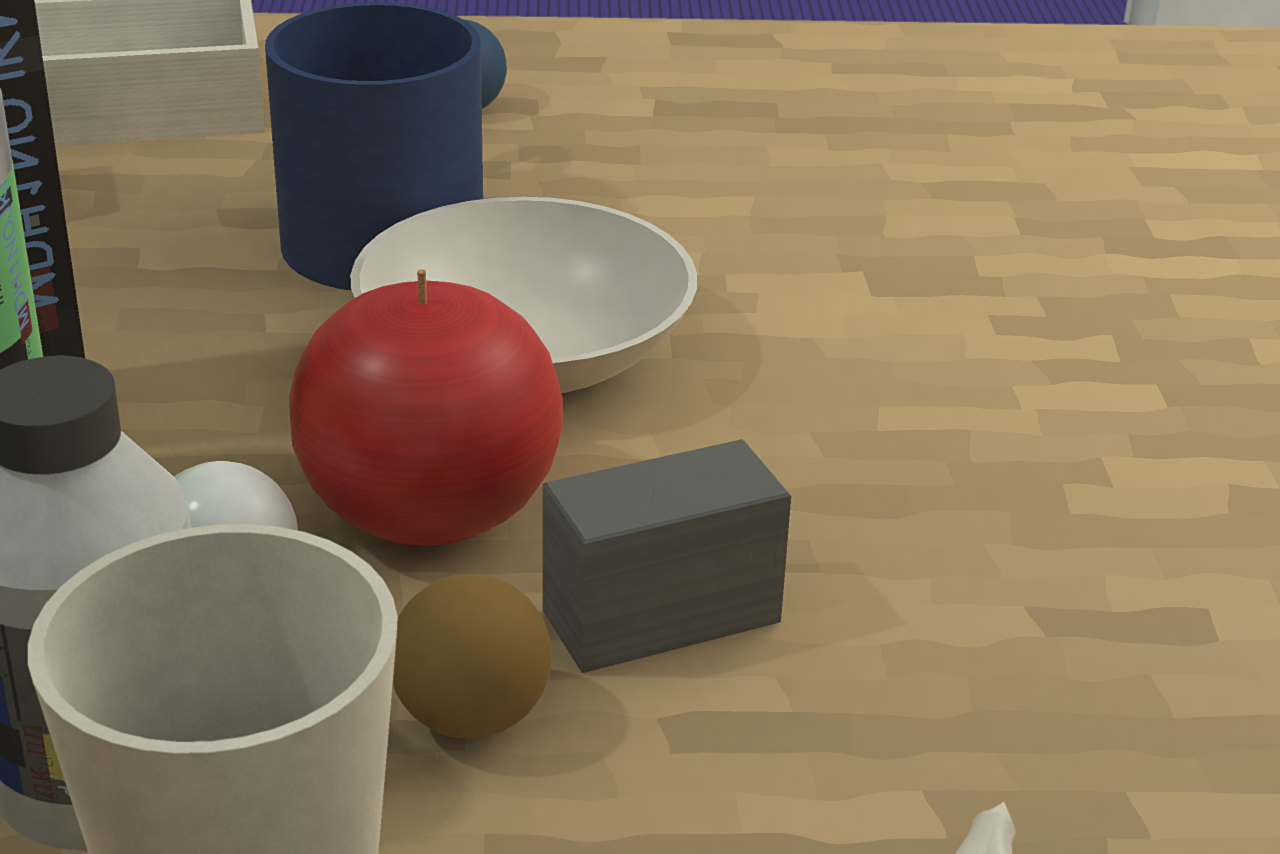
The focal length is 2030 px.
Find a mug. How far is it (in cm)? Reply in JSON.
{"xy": [369, 129], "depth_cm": 70.1}
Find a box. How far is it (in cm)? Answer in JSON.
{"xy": [663, 553], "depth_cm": 54.8}
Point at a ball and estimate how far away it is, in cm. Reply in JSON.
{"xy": [470, 656], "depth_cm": 51.0}
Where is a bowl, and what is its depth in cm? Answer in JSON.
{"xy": [549, 274], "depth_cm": 73.0}
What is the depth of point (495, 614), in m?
0.516
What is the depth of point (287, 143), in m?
0.718
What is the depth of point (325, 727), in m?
0.386
